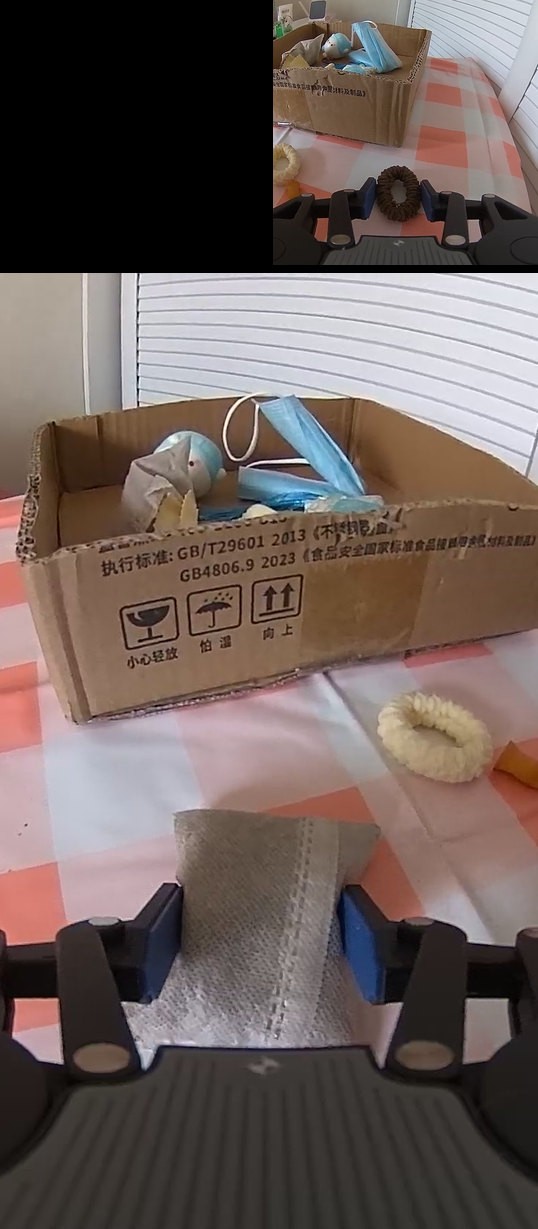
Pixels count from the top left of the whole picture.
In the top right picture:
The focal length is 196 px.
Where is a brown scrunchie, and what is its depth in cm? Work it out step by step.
Location: (398, 191)
Edges: (398, 166), (398, 221)
Size in the image = 221 - 166 = 55 px
Real size ≈ 4.5 cm
Distance = focal length * real size / size in the image = 196 * 4.5 / 55 = 16.0 cm
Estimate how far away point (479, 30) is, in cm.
40.3
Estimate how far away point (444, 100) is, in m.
0.281
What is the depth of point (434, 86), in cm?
30.7
